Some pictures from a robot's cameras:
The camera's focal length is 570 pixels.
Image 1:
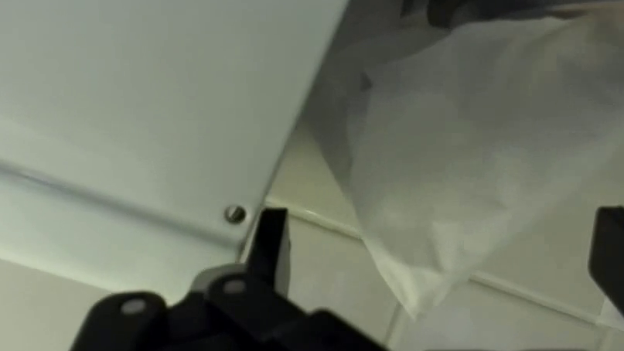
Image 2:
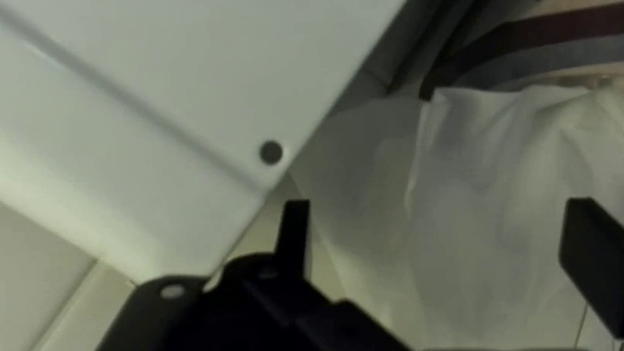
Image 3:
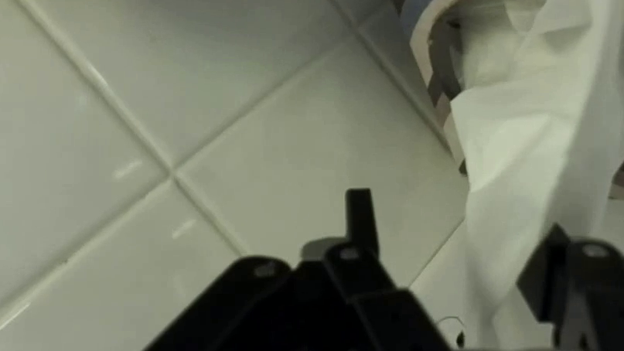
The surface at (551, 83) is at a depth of 6.1 inches.
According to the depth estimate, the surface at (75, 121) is 8.2 inches from the camera.
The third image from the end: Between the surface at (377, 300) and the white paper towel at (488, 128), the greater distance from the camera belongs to the surface at (377, 300).
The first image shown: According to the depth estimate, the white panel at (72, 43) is 4.8 inches from the camera.
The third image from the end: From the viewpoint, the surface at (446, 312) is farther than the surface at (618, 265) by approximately 5.0 inches.
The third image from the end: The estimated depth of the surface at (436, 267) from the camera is 7.2 inches.
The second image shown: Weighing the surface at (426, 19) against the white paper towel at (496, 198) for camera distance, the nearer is the white paper towel at (496, 198).
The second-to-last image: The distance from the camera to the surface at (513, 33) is 7.1 inches.
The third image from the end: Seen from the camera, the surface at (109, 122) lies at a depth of 5.1 inches.
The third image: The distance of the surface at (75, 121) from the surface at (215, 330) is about 5.3 inches.
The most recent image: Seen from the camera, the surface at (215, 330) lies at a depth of 4.0 inches.
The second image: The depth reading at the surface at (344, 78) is 4.8 inches.
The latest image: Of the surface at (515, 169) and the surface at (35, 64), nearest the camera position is the surface at (515, 169).
